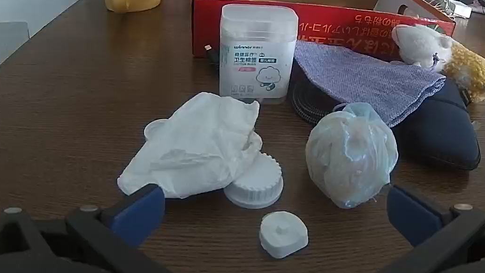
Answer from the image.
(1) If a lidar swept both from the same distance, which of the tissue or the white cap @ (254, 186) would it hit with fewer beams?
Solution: The white cap.
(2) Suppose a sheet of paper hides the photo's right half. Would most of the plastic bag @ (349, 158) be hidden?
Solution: Yes.
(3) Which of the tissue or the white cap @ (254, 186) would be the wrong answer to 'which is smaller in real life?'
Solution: The tissue.
